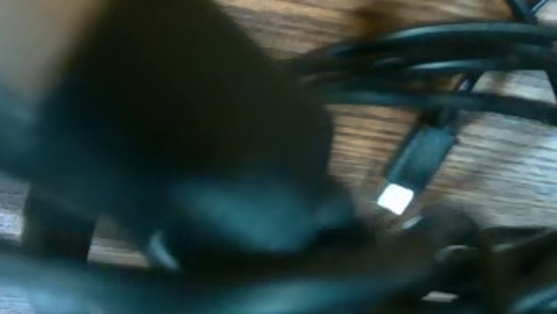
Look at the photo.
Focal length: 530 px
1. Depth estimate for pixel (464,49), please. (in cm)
10.1 cm.
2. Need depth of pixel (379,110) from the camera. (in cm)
11.4 cm.
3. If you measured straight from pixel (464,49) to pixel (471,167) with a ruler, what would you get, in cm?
3.1 cm.
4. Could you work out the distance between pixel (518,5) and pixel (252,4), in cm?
5.5 cm.
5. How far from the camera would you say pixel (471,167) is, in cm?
11.9 cm.
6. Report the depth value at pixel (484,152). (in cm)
11.8 cm.
